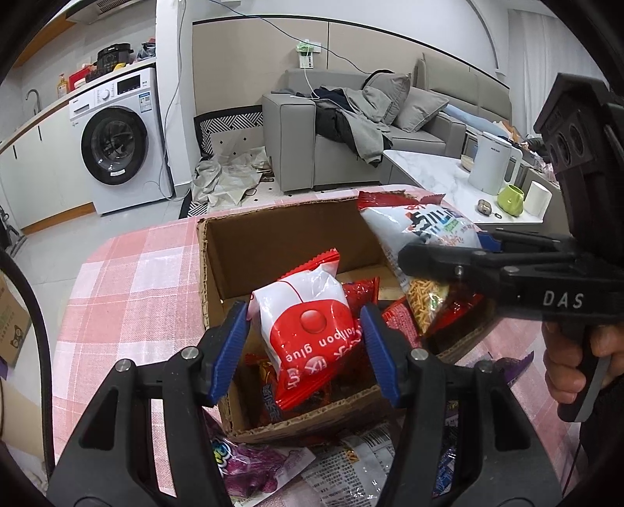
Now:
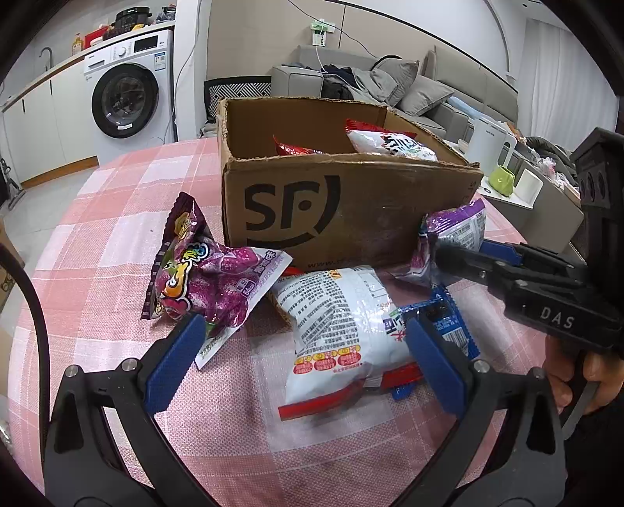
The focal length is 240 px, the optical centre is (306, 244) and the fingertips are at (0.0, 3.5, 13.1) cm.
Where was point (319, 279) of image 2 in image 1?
[337, 463]
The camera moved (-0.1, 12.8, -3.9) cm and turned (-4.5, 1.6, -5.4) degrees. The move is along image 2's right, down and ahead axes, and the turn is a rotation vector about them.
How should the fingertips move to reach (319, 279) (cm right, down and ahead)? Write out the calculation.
In image 1: (337, 463)
Lens distortion: too large to triangulate
Depth ≈ 17.1 cm
Right of the camera = (x − centre x) × depth ÷ focal length = (319 − 306) × 17.1 ÷ 240 = 0.9 cm
Down from the camera = (y − centre y) × depth ÷ focal length = (279 − 244) × 17.1 ÷ 240 = 2.5 cm
From the fingertips = (right, down, depth) − fingertips = (0.9, 2.5, 17.1) − (0.0, 3.5, 13.1) = (0.9, -1.0, 4.0) cm
Between the fingers? no
